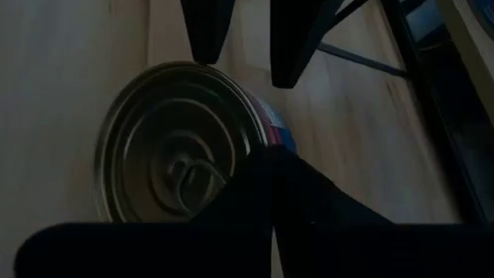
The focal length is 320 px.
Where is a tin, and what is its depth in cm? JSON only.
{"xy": [186, 124], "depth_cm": 12.2}
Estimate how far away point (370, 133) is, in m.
0.359
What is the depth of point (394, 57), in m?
0.470
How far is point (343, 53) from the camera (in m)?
0.399
